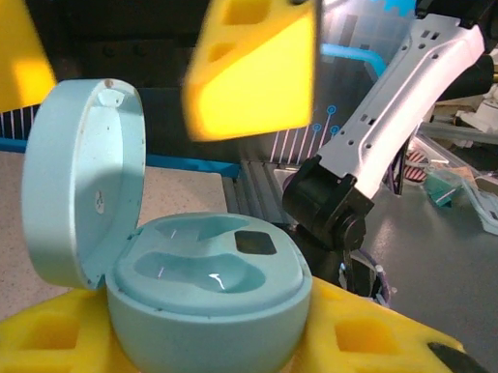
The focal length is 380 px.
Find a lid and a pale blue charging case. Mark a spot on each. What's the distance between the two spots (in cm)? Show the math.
Lid: at (80, 125), depth ≈ 6.5 cm
Pale blue charging case: at (190, 302), depth ≈ 5.9 cm
Difference in the image plane ≈ 3.5 cm
Depth difference = 6.5 − 5.9 = 0.6 cm
Distance = √(difference in the image plane² + depth difference²) = √(3.5² + 0.6²) = 3.6 cm
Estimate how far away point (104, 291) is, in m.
0.081
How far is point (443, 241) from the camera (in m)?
0.599
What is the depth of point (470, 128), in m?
1.137
